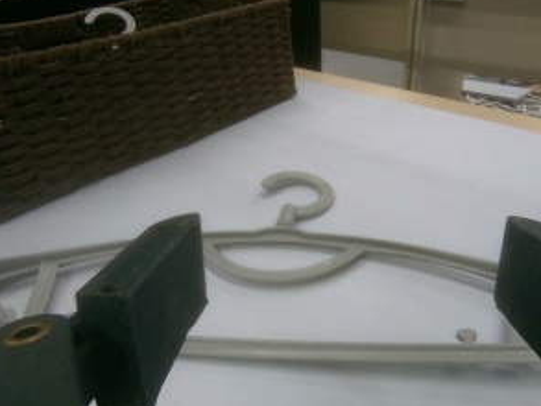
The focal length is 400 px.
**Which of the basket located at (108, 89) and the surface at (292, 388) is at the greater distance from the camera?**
the basket located at (108, 89)

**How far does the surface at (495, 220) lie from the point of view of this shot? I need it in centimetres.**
~28.6 centimetres

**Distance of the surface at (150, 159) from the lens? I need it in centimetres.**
~43.0 centimetres

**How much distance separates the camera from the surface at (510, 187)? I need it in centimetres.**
~31.7 centimetres

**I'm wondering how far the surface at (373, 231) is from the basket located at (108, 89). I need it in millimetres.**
~271 millimetres

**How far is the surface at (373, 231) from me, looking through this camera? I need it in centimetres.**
~29.2 centimetres

